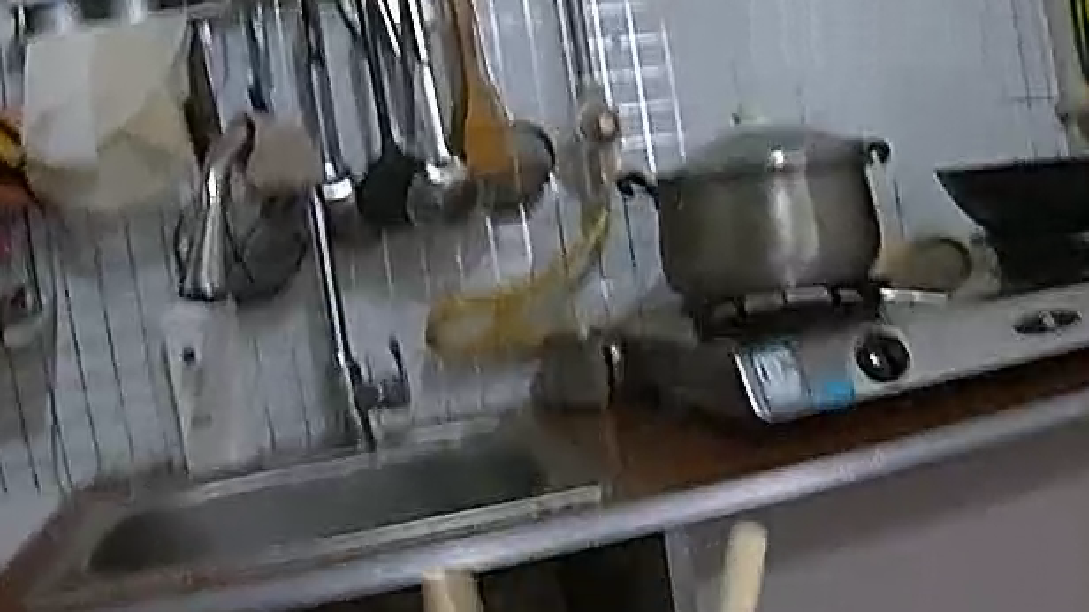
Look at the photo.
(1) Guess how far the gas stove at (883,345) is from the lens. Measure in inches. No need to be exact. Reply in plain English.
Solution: The depth of the gas stove at (883,345) is 40 inches.
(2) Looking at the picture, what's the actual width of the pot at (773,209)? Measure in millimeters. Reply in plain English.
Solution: Side to side, the width of the pot at (773,209) is about 232 millimeters.
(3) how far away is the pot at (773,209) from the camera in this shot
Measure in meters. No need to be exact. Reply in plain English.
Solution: Measured from the camera, the pot at (773,209) is 1.09 meters away.
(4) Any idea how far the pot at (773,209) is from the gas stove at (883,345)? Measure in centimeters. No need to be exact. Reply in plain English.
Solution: The straight-line distance between the pot at (773,209) and the gas stove at (883,345) is 19 centimeters.
